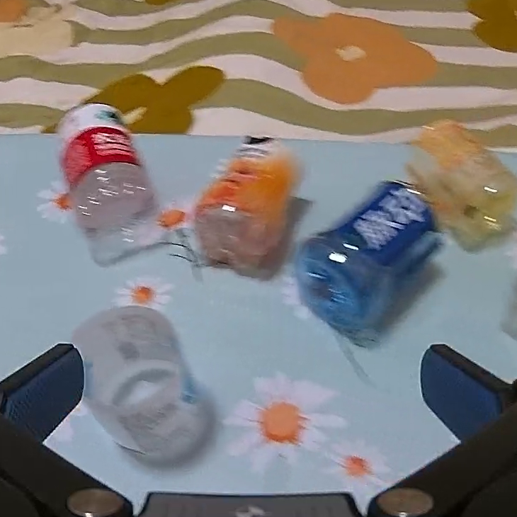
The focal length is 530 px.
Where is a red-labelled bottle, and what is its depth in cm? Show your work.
Position in the image: (102, 179)
Endpoints: (67, 196), (144, 164)
Size in pixels = sqrt((144 - 67)^2 + (196 - 164)^2) = 83 px
True size ≈ 6.2 cm
Depth = focal length * true size / size in pixels = 530 * 6.2 / 83 = 39.6 cm
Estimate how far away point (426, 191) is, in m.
0.391
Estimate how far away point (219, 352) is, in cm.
33.2
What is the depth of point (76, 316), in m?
0.355
